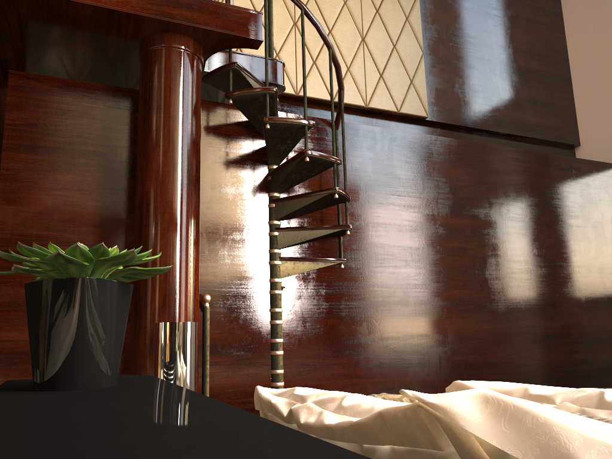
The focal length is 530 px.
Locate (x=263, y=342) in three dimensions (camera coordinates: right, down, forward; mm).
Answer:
(-235, 623, 2917)

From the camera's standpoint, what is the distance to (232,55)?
3100 millimetres

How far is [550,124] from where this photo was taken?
5112mm

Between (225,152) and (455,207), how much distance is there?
1.65 metres

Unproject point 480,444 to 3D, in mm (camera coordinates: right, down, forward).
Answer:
(123, 152, 375)

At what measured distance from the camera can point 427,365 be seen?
332 centimetres

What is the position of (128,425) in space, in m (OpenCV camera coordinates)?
(-0.13, 0.15, 0.40)

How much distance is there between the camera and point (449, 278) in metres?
3.52

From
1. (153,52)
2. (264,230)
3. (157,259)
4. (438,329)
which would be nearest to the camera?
(157,259)

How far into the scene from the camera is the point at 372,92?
4266 millimetres

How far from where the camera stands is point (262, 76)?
315cm

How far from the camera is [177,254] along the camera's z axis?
7.98 ft

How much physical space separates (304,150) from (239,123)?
56cm

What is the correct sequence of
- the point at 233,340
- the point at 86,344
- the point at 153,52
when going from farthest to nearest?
the point at 233,340
the point at 153,52
the point at 86,344

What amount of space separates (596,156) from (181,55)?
4190 millimetres

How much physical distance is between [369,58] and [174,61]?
2155 millimetres

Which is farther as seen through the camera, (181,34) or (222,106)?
(222,106)

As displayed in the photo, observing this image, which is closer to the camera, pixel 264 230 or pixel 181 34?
pixel 181 34

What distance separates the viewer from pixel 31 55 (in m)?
2.78

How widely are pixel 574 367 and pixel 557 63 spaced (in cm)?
312

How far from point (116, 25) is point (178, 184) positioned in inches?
32.7

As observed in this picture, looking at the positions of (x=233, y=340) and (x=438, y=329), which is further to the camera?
(x=438, y=329)

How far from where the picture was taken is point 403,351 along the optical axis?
3.27 m
